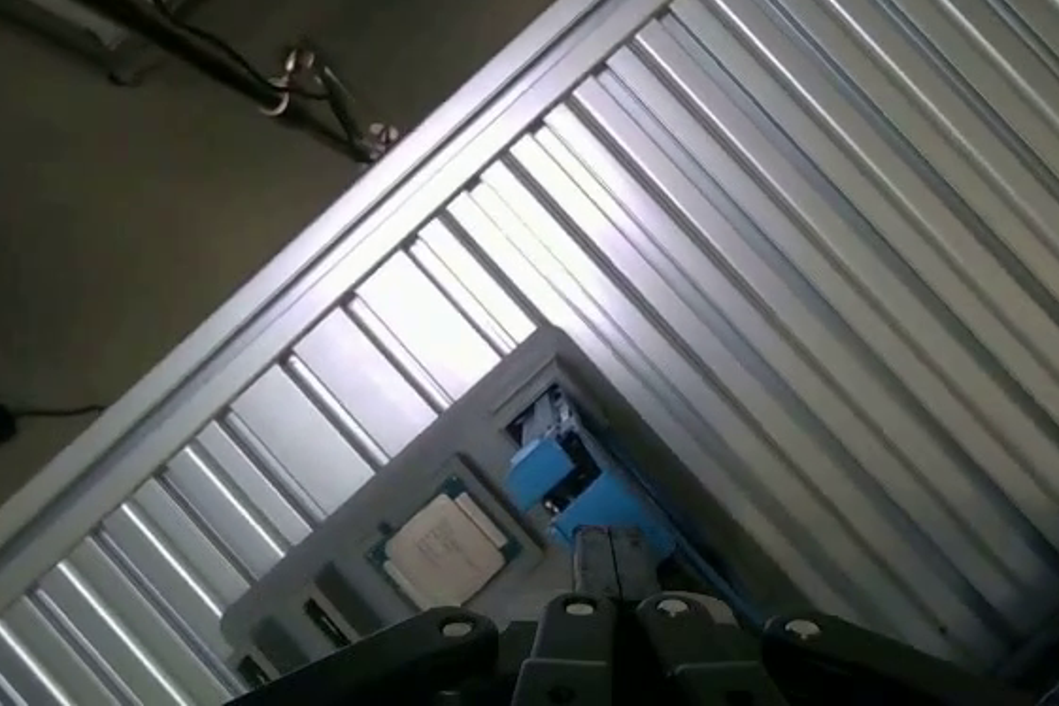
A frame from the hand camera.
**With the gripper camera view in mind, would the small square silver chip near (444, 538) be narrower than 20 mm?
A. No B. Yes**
A

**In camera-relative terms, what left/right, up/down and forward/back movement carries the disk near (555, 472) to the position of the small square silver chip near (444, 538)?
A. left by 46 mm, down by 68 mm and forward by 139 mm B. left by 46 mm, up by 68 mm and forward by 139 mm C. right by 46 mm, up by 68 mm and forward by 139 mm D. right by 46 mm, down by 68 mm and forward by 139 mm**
A

